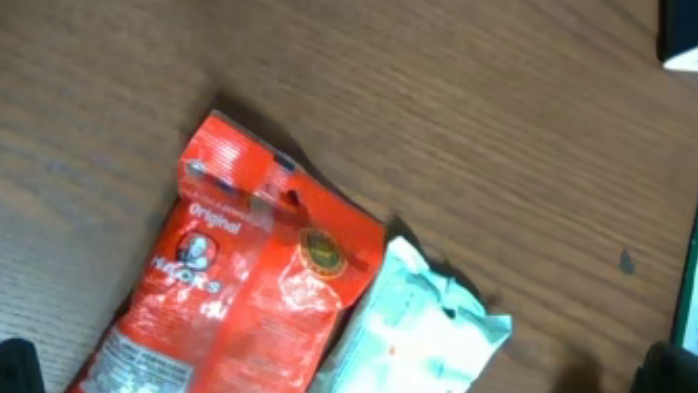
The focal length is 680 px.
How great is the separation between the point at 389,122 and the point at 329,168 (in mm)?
42

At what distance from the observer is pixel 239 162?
0.31m

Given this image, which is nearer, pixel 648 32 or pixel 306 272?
pixel 306 272

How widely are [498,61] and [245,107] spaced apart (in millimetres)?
148

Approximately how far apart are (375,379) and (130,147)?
0.538ft

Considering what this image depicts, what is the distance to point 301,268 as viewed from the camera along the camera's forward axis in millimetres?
317

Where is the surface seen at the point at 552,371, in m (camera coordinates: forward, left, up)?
(0.409, -0.119, -0.101)

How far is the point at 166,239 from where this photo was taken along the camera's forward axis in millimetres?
302

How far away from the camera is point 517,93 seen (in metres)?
0.39

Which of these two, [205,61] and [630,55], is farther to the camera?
[630,55]

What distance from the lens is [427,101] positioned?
371 millimetres

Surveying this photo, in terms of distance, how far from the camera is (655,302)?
1.415 ft

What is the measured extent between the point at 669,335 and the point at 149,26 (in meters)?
0.36

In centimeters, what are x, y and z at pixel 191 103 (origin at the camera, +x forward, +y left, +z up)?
(32.9, 7.8, 4.6)

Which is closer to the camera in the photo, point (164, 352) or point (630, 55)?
point (164, 352)

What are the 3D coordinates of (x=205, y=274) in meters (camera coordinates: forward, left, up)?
(0.303, 0.064, -0.034)

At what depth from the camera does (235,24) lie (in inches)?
13.12

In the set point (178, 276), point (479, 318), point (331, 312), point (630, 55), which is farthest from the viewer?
point (630, 55)

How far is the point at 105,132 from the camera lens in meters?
0.32

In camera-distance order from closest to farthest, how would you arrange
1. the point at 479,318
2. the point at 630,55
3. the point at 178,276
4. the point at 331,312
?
the point at 178,276 < the point at 331,312 < the point at 479,318 < the point at 630,55

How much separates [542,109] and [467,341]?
0.14 m

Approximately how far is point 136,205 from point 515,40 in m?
0.23

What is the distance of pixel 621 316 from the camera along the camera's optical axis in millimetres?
423
